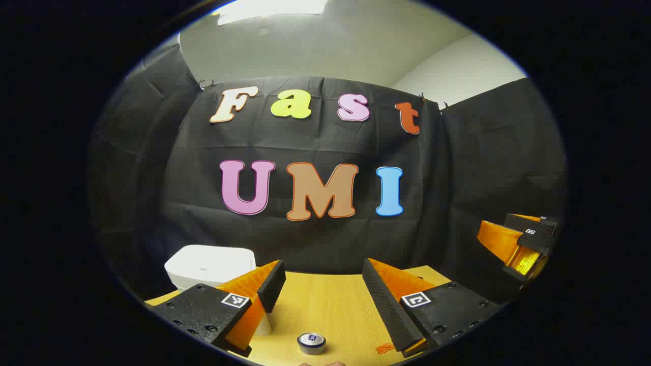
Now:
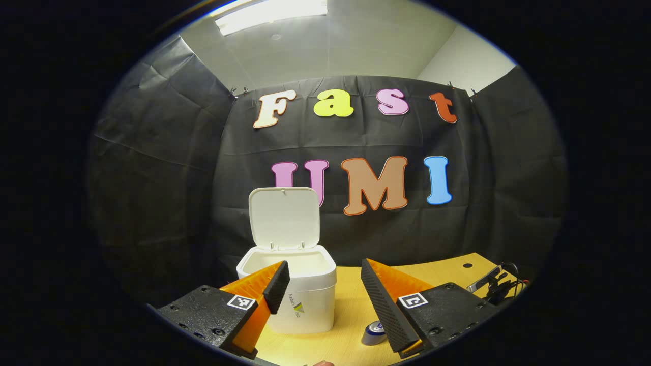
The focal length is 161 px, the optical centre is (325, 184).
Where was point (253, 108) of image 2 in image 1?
[214, 101]
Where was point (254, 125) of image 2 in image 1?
[211, 119]
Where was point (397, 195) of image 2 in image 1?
[344, 204]
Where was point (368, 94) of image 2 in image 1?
[331, 97]
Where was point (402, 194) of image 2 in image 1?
[349, 203]
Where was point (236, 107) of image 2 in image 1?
[200, 99]
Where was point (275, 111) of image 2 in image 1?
[234, 106]
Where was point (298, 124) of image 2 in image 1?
[252, 122]
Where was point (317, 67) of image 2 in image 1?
[292, 66]
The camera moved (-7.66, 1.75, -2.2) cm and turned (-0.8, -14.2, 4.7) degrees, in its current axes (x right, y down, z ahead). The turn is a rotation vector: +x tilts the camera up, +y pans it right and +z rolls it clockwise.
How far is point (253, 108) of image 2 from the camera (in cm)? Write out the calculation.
Same point in image 1: (214, 101)
Lens distortion: too large to triangulate
Depth ~ 89.4 cm
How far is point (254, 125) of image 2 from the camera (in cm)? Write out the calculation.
Same point in image 1: (211, 119)
Lens distortion: too large to triangulate
Depth ~ 87.8 cm
